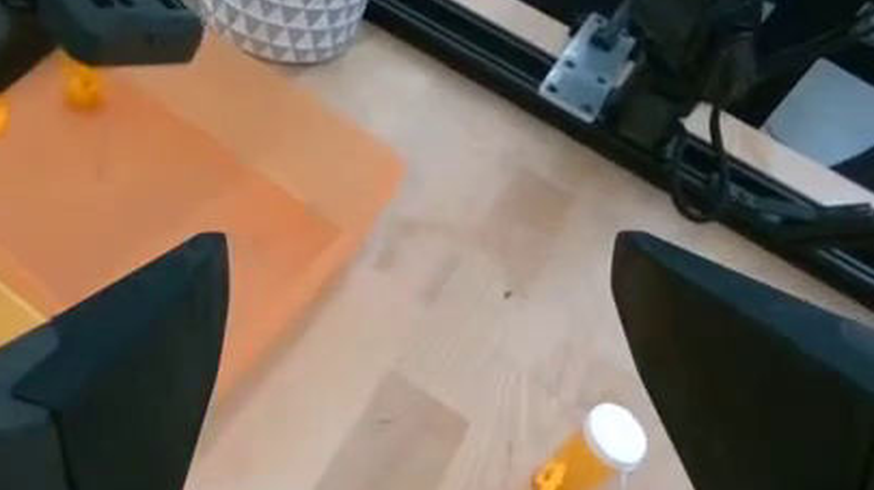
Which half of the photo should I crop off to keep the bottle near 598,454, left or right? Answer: left
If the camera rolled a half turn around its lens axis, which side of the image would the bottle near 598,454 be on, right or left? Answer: left
